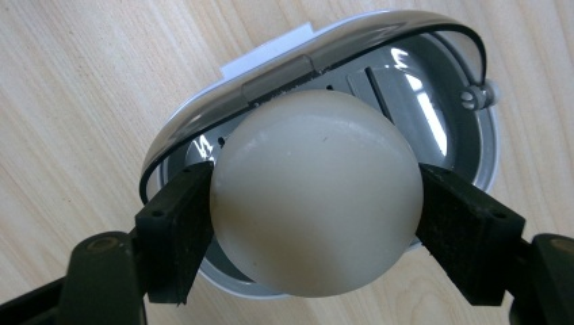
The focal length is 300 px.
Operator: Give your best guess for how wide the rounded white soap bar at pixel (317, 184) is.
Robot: 60 mm or so.
